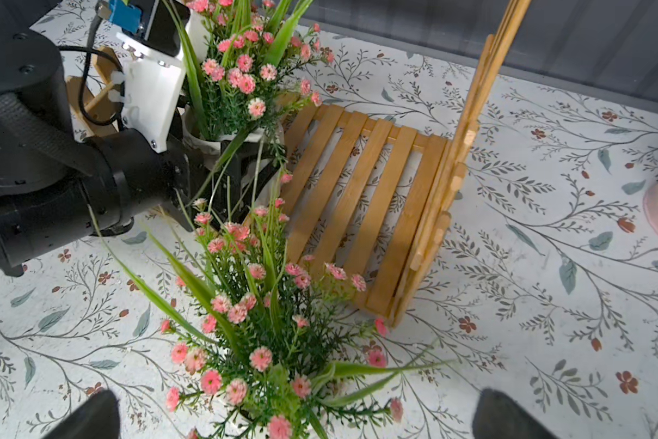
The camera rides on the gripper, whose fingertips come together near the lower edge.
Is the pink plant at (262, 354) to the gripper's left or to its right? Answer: Left.
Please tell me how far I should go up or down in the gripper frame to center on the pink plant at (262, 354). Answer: 5.0 centimetres down.
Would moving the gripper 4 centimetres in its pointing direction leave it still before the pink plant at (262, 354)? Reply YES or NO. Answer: YES.
